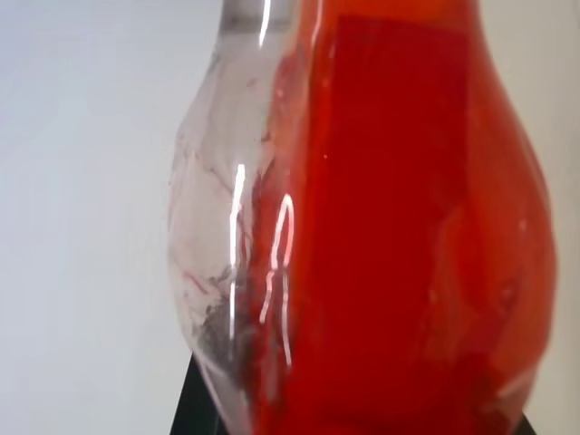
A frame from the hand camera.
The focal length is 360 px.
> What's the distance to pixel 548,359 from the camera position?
Approx. 20.8 centimeters
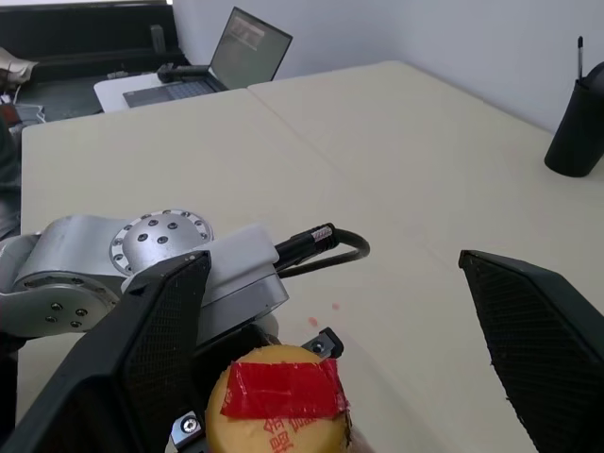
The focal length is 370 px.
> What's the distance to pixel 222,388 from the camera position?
Approx. 9.2 centimeters
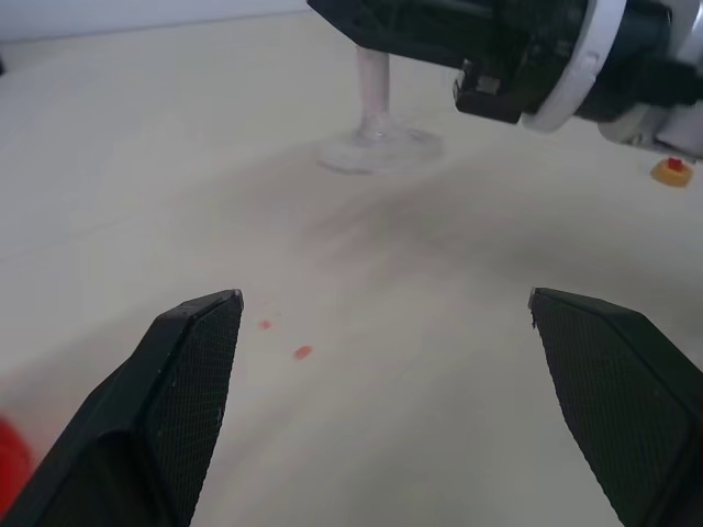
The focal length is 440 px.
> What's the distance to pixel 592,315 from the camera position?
Approx. 7.9 centimeters
